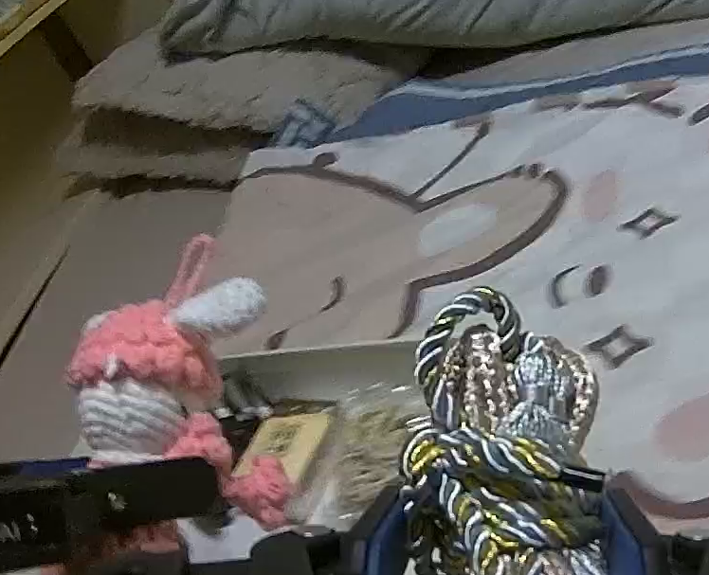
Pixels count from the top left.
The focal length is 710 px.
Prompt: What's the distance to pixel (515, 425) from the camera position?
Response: around 13.1 centimeters

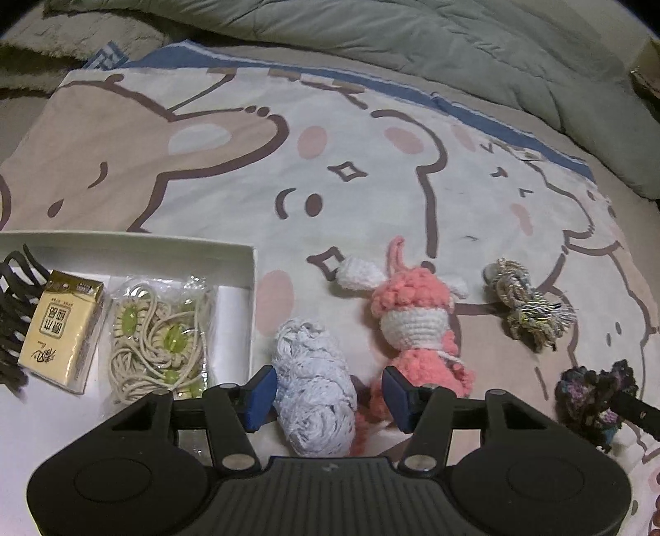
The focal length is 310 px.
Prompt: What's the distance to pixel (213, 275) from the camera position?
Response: around 18.4 centimeters

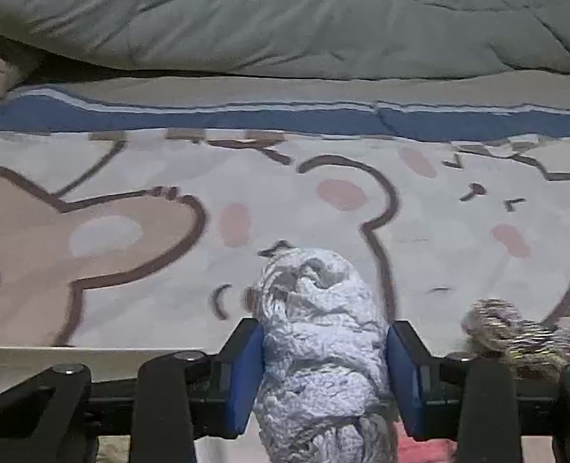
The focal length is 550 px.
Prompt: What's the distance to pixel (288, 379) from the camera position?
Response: around 13.5 centimeters

